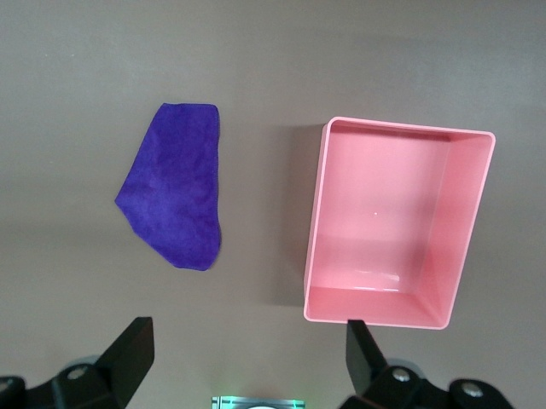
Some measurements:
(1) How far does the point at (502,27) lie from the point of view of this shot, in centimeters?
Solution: Approximately 51.4 centimeters.
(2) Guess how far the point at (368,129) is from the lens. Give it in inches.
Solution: Approximately 21.7 inches.
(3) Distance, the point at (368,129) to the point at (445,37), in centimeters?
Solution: Approximately 18.3 centimeters.
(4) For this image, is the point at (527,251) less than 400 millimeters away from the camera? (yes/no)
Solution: No.
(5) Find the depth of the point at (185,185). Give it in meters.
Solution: Approximately 0.567 meters.
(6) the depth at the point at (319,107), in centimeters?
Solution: Approximately 54.1 centimeters.
